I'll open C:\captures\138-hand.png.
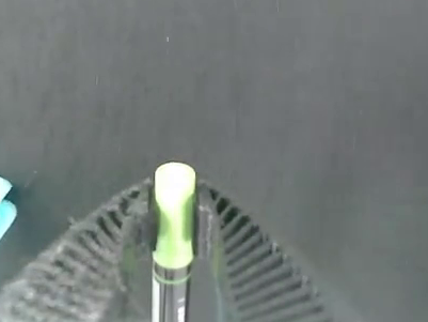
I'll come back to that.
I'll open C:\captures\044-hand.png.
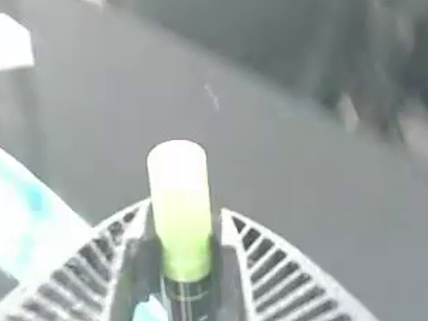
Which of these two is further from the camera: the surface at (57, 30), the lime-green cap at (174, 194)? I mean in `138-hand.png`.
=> Farther: the surface at (57, 30)
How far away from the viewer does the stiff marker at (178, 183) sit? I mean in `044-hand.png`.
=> That's 12.1 cm.
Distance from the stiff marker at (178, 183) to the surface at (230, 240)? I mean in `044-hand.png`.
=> About 1.5 cm.
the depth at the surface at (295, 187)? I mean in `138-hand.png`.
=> Roughly 28.9 cm from the viewpoint.
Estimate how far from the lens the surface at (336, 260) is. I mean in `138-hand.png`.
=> That's 29.0 cm.
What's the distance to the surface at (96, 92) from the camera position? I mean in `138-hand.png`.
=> 28.8 cm, roughly.
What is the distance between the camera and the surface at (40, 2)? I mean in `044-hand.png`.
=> The depth is 66.9 cm.
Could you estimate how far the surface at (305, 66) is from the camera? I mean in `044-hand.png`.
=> Depth: 89.5 cm.
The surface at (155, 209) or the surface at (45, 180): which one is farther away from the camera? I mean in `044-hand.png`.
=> The more distant is the surface at (45, 180).
